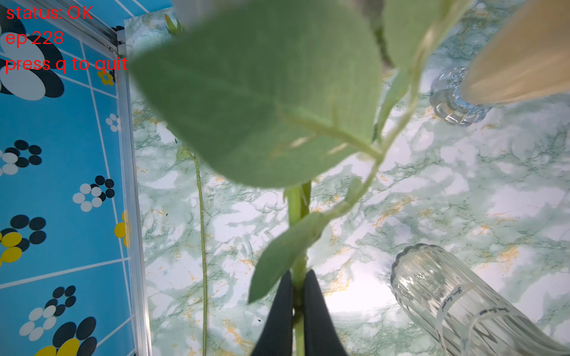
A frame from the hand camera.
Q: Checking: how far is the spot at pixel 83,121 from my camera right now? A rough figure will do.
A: It's about 36 centimeters away.
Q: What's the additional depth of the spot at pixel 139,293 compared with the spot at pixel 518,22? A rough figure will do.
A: The spot at pixel 139,293 is farther by 18 centimeters.
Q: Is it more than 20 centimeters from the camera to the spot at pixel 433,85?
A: yes
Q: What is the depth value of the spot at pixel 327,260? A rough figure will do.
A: It's roughly 33 centimeters from the lens.
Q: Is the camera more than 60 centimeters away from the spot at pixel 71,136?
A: no
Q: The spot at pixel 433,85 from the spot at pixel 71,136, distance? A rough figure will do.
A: I'd say 62 centimeters.
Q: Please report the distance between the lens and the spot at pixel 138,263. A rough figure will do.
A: It's 37 centimeters away.
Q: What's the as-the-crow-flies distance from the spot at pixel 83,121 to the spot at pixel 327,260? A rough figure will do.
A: Just about 49 centimeters.
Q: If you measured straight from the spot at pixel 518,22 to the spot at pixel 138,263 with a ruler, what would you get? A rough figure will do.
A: That's roughly 61 centimeters.
